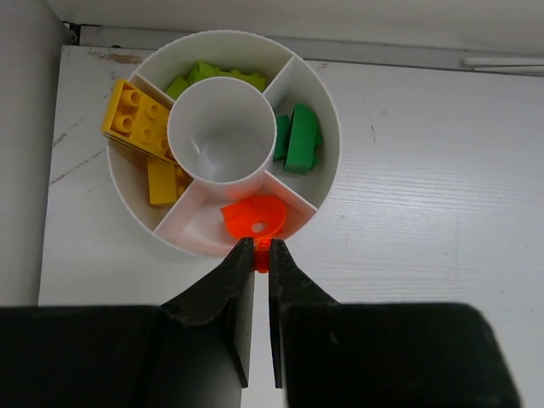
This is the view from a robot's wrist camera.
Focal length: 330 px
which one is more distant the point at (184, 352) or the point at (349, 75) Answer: point at (349, 75)
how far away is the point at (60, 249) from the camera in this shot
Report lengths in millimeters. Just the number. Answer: 289
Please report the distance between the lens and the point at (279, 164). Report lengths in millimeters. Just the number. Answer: 276
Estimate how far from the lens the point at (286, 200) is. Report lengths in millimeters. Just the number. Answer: 230
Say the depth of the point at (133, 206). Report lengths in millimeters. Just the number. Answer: 209
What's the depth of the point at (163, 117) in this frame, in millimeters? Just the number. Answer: 213
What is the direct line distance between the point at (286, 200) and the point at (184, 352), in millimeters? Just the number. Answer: 187
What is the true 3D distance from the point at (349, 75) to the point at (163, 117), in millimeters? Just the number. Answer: 190
